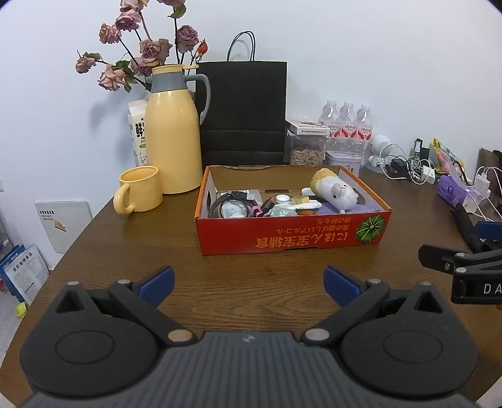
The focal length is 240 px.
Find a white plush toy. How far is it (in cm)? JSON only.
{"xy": [326, 185], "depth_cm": 41.4}
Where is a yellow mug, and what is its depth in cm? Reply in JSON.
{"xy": [140, 191], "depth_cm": 45.1}
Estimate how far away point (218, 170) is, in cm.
51.4
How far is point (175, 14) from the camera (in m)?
0.347
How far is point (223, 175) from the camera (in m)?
0.522
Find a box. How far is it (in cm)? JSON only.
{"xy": [220, 235], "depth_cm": 33.5}
